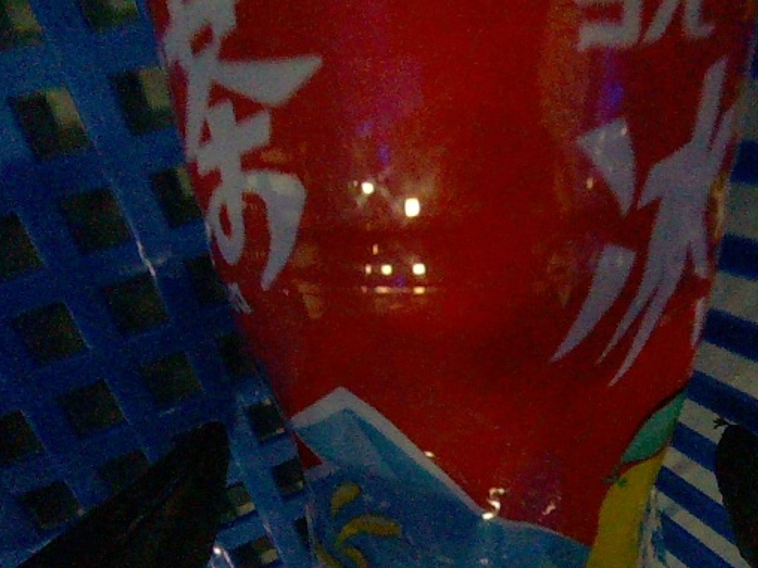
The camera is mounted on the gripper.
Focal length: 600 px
Please state the horizontal and vertical adjustment that aligns the gripper's axis with the blue basket at <61, 155>.

5.7 centimeters to the left, 4.8 centimeters up.

The blue basket at <61, 155> — how far ahead of the fingertips along the approach axis?

0.6 centimeters.

